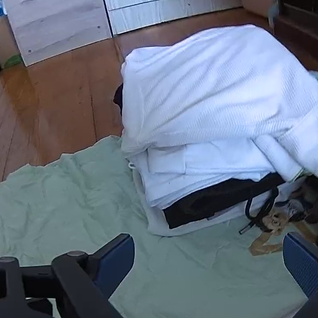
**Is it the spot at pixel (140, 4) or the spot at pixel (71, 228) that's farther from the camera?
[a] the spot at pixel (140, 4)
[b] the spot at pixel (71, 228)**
[a] the spot at pixel (140, 4)

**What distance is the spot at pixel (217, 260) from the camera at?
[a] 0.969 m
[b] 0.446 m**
[b] 0.446 m

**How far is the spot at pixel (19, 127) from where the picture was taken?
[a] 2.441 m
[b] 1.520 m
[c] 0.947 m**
[c] 0.947 m

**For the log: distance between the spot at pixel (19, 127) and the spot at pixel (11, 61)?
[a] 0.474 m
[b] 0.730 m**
[b] 0.730 m

